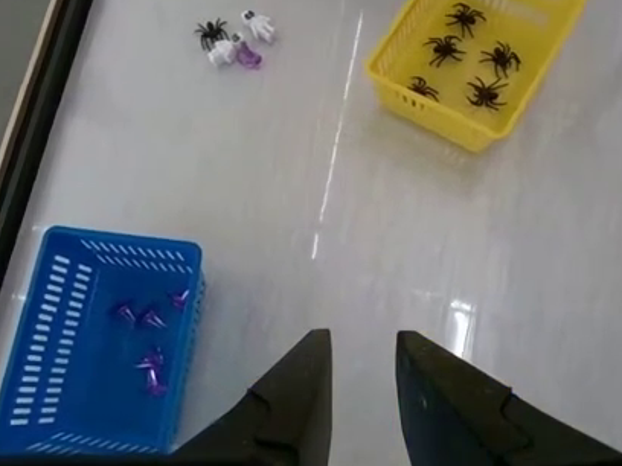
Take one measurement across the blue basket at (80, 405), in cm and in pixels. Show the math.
True span ≈ 11.5 cm
Opposite edges: (17, 332), (187, 367)
Span in pixels = √((187 − 17)² + (367 − 332)²) = 174 px
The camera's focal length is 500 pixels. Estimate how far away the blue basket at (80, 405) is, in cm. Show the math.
Distance = focal length × true span / span in pixels = 500 × 11.5 / 174 = 33.0 cm
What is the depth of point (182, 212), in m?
0.396
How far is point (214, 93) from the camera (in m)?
0.419
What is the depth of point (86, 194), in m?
0.405
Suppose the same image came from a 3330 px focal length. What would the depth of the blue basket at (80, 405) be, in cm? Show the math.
Distance = focal length × true span / span in pixels = 3330 × 11.5 / 174 = 220.1 cm
